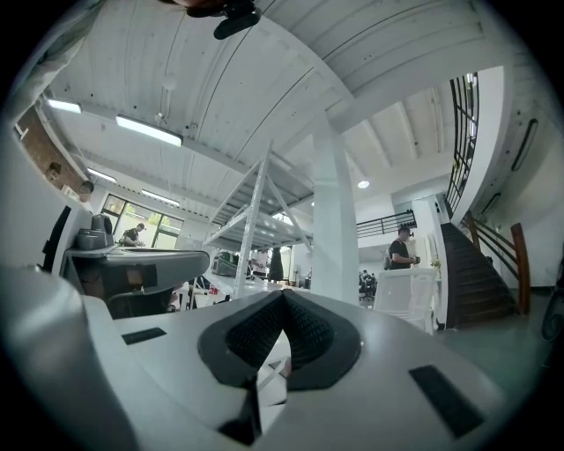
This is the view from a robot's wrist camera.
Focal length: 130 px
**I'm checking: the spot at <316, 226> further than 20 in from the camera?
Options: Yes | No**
Yes

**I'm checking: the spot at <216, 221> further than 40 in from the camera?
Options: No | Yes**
Yes

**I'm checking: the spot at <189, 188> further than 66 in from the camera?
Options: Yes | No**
Yes

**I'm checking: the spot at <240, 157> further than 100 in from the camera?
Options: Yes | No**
No

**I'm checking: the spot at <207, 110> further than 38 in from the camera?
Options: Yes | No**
Yes

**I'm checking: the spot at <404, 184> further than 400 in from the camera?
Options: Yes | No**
No

